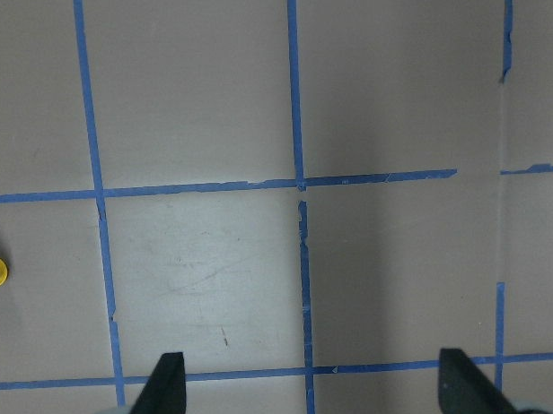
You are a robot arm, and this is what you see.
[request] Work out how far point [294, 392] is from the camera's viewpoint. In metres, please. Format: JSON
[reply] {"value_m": 0.531}
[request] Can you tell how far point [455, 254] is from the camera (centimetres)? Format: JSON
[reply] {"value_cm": 51.2}
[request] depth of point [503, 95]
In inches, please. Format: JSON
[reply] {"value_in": 19.3}
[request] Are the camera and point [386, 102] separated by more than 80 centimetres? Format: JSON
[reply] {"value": false}
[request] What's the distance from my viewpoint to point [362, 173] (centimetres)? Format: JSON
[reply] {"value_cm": 49.8}
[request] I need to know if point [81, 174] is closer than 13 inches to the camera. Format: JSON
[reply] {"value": false}
